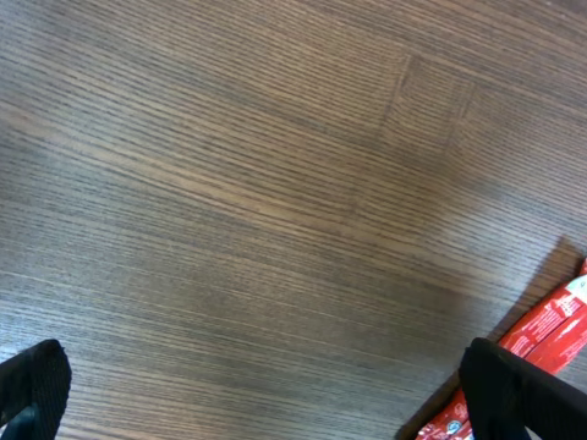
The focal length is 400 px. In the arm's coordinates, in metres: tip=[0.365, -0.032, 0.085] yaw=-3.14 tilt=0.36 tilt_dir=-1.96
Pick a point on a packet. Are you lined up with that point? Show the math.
Packet: pixel (560, 333)
Going straight down, the gripper lands at: (237, 266)
Gap right in the picture ~ 0.177 m
Gap up in the picture ~ -0.041 m
Picture right, in the arm's axes = (cos(yaw), sin(yaw)) = (cos(-3.14), sin(-3.14)) = (-1.000, -0.002)
Picture up, in the arm's axes = (-sin(yaw), cos(yaw)) = (0.002, -1.000)
Move = gap right * picture right + gap up * picture up = 0.177 * (-1.000, -0.002) + (-0.041) * (0.002, -1.000) = (-0.177, 0.041) m
Target = tip + move = (0.365, -0.032) + (-0.177, 0.041) = (0.188, 0.009) m
Distance to move = sqrt((-0.177)**2 + 0.041**2) = 0.182 m
Lined up (within 0.02 m)? 0.182 >= 0.02, so no
